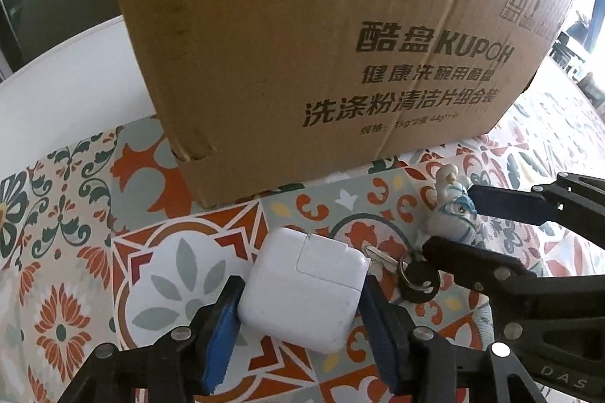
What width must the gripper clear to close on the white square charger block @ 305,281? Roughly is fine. The physical width of the white square charger block @ 305,281 comes out to 42mm.
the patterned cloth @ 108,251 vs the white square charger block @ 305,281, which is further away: Comparing the white square charger block @ 305,281 and the patterned cloth @ 108,251, the more distant object is the patterned cloth.
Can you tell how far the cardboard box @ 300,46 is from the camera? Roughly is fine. From the lens, the cardboard box @ 300,46 is about 71mm away.
